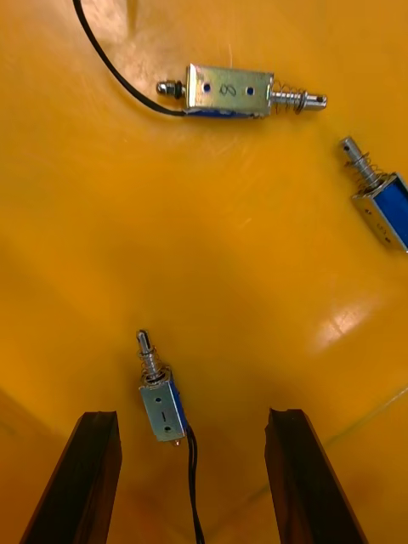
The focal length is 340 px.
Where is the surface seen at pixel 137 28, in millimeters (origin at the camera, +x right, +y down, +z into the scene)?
(-21, -84, 118)

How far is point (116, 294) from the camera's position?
0.472ft

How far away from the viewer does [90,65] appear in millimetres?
120

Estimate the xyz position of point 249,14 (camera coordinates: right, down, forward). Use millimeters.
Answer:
(19, -91, 120)

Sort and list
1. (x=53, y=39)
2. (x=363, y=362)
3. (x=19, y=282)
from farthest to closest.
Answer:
(x=363, y=362) > (x=19, y=282) > (x=53, y=39)

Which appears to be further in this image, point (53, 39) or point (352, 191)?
point (352, 191)

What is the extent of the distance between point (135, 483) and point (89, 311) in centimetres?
9.7

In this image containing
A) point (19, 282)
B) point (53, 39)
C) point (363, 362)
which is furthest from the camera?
point (363, 362)

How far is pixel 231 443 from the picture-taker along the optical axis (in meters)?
0.17

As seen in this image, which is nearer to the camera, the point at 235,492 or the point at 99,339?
the point at 99,339

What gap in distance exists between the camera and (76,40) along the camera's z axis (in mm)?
118

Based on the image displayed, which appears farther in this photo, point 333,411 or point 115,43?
point 333,411

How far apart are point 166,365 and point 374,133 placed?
0.440ft

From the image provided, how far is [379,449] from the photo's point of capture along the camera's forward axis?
15.9cm

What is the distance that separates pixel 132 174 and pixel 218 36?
0.196 feet

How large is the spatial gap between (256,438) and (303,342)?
5.7 cm

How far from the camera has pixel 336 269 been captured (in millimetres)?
149

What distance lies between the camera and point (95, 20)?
117mm

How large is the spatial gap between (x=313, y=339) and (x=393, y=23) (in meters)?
0.13

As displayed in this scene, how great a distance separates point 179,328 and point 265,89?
0.10 metres

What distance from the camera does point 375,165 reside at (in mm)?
138

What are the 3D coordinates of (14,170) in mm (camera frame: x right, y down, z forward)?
(-70, -36, 128)

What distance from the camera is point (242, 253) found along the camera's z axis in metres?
0.14
